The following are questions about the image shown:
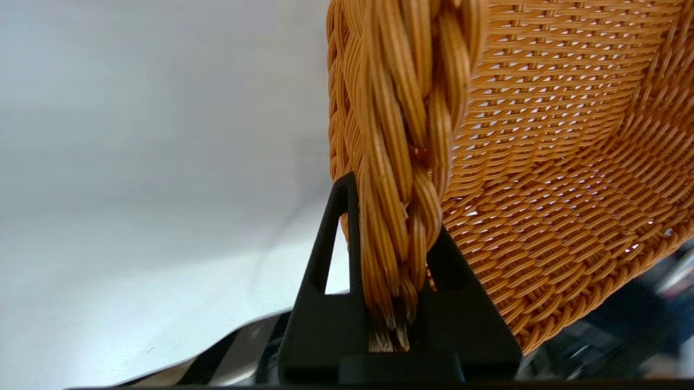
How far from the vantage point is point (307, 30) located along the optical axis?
195mm

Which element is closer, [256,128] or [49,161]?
[49,161]

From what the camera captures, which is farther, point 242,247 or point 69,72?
point 242,247

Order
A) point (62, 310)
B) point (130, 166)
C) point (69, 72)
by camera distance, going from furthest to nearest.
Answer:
point (62, 310) > point (130, 166) > point (69, 72)

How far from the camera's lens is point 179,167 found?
0.20 m

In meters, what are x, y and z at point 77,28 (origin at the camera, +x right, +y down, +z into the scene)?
(-0.113, -0.070, 0.143)

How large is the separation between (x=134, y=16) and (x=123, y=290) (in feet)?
0.52

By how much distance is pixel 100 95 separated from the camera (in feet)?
0.52

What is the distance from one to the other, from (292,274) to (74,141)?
182 mm

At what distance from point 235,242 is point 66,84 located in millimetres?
132

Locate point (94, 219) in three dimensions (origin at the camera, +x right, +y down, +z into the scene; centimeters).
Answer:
(-13.8, 1.1, 18.5)

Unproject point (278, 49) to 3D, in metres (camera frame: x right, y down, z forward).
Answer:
(-0.040, -0.083, 0.192)

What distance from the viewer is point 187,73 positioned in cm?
17.3

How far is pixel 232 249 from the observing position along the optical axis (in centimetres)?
24.8

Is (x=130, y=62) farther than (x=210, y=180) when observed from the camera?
No

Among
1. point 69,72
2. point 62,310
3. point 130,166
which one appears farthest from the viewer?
point 62,310

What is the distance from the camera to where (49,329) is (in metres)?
0.20

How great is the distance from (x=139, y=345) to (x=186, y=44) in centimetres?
20.9

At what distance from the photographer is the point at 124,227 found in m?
0.20

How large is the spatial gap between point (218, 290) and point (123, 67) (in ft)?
0.54

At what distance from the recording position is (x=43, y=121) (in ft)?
0.50

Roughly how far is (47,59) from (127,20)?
35 millimetres

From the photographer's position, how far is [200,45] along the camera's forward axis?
17.0 centimetres
